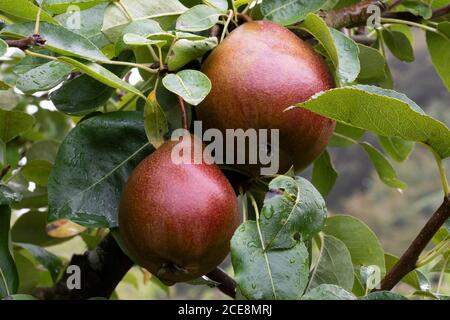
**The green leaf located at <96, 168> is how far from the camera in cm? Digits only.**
64.6

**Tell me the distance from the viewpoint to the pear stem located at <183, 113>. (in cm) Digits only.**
62.8

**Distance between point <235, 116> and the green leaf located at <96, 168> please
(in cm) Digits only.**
9.1

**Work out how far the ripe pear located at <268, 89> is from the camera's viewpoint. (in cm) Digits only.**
60.8

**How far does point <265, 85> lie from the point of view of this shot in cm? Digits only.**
60.8

